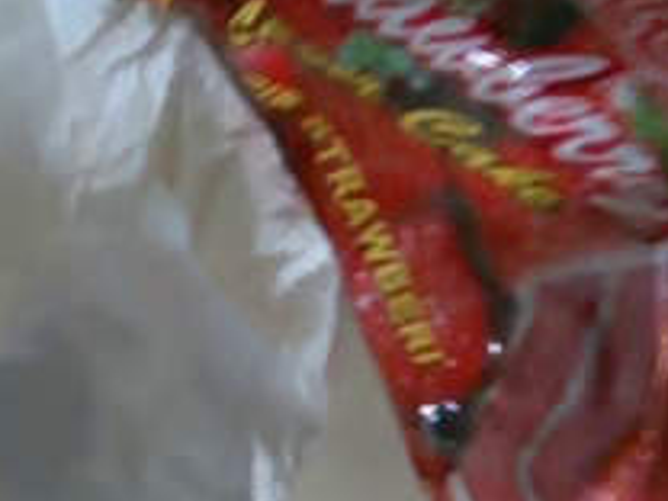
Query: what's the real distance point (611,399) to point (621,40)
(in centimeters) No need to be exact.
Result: About 3 centimetres
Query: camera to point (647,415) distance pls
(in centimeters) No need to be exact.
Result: About 10 centimetres
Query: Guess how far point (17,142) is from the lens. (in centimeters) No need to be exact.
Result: About 10 centimetres
